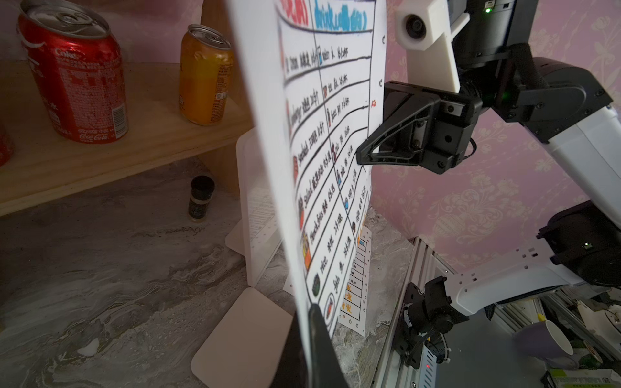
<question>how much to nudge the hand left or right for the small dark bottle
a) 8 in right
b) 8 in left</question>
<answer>b)</answer>
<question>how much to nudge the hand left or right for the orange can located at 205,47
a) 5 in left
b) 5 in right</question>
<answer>a)</answer>
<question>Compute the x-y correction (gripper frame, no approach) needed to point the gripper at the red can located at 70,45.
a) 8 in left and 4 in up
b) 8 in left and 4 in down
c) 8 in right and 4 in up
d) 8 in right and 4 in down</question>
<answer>a)</answer>
